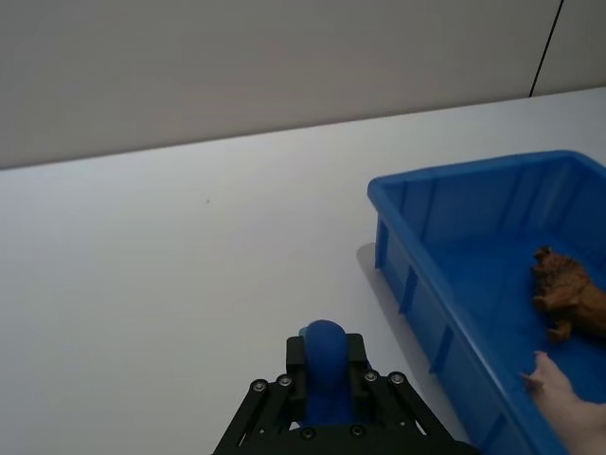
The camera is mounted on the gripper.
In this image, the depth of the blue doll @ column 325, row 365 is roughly 156mm.
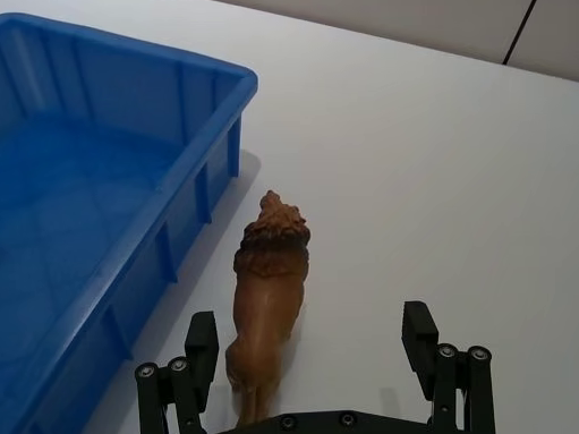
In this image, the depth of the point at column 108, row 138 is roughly 322mm.
